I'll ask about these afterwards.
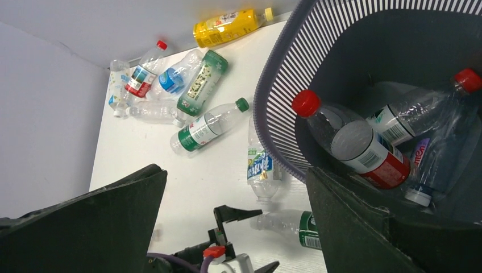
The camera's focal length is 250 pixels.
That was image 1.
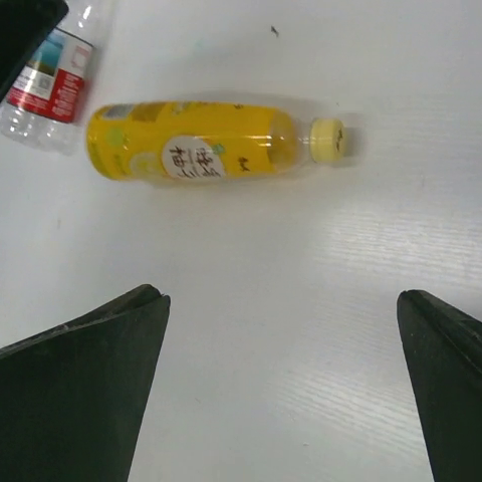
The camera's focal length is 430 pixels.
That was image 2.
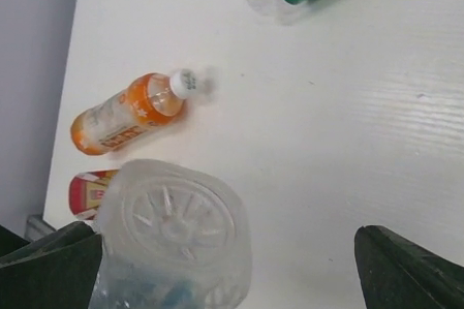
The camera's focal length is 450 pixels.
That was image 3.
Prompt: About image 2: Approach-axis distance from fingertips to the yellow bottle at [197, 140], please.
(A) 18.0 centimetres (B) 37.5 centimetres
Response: A

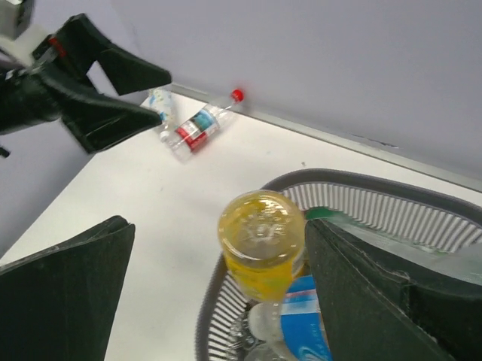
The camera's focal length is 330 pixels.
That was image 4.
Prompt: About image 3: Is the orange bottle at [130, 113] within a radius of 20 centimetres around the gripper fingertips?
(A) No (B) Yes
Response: A

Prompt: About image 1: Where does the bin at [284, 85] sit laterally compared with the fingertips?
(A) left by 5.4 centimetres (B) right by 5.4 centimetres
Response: B

